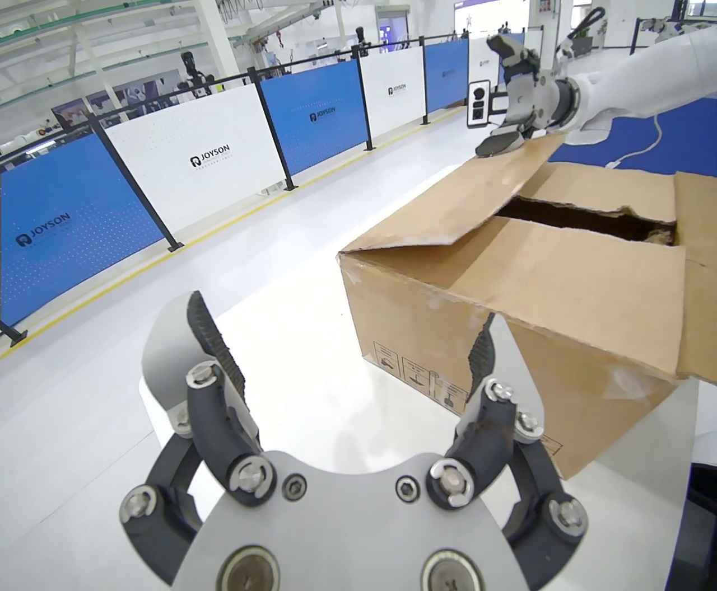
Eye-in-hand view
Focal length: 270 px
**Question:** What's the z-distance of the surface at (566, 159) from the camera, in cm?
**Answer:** 96 cm

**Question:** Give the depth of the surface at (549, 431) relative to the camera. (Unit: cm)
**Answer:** 20 cm

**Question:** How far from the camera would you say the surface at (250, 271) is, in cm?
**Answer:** 194 cm

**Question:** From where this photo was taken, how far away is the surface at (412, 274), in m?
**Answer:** 0.21 m

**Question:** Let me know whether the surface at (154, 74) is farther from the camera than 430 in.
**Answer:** No

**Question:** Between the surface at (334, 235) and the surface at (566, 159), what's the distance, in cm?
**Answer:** 149 cm

